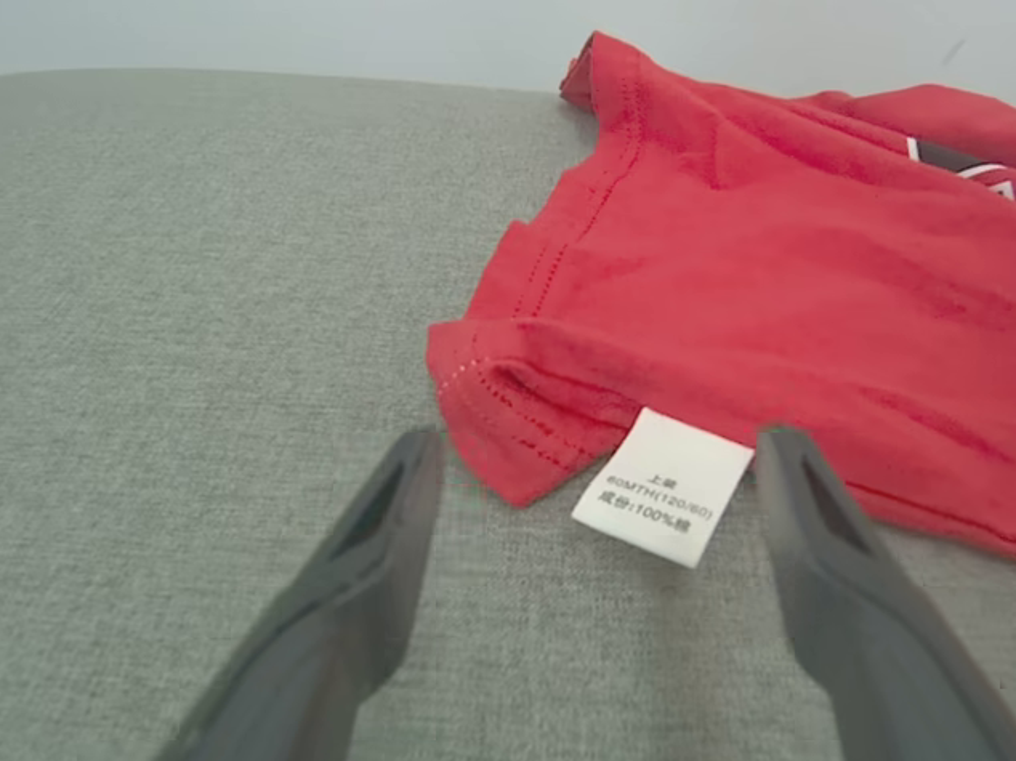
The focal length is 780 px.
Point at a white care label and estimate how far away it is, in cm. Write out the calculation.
Pixel: (657, 495)
Endpoints: (611, 458), (722, 514)
Size in pixels = sqrt((722 - 611)^2 + (514 - 458)^2) = 124 px
Real size: about 2.5 cm
Distance from the camera = focal length * real size / size in pixels = 780 * 2.5 / 124 = 15.7 cm
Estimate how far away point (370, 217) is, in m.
0.255
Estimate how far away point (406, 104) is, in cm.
34.2
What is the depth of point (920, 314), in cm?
21.2
